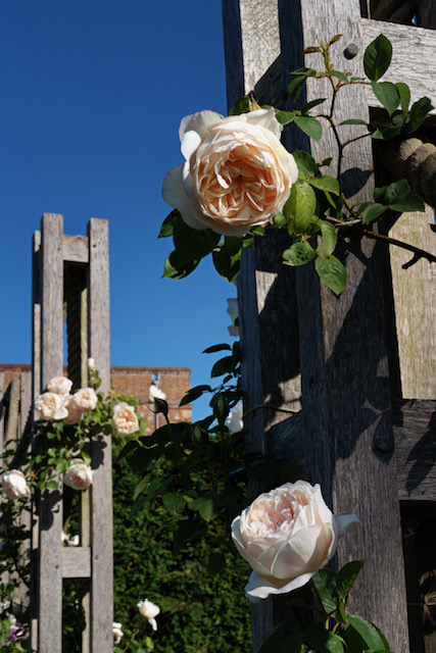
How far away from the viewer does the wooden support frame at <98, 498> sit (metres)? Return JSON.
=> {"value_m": 4.95}
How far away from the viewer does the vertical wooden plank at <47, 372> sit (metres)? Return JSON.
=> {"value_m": 5.07}
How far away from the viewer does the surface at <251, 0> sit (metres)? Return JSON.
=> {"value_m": 3.45}
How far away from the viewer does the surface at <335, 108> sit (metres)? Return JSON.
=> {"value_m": 3.09}
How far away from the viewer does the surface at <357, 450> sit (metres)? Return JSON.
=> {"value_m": 2.95}
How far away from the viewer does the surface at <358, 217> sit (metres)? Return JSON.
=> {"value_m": 3.02}
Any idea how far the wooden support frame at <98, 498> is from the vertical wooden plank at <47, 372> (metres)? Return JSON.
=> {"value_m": 0.59}
